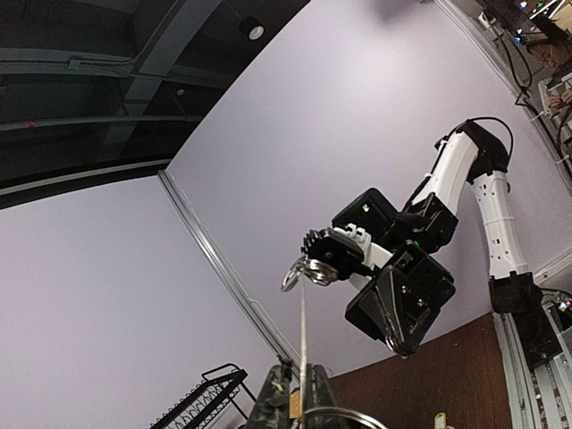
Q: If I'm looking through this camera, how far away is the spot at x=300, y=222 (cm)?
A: 85.6 cm
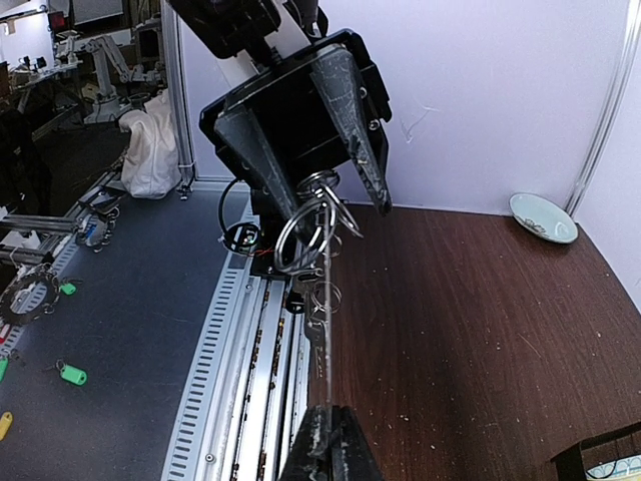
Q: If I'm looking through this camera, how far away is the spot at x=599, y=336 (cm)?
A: 46.4 cm
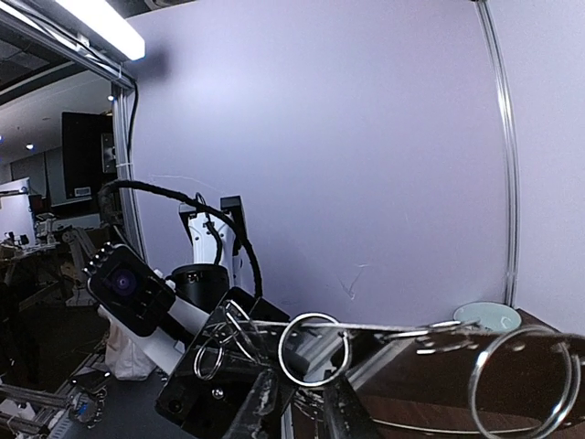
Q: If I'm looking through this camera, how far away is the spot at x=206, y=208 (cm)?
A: 42.1 cm
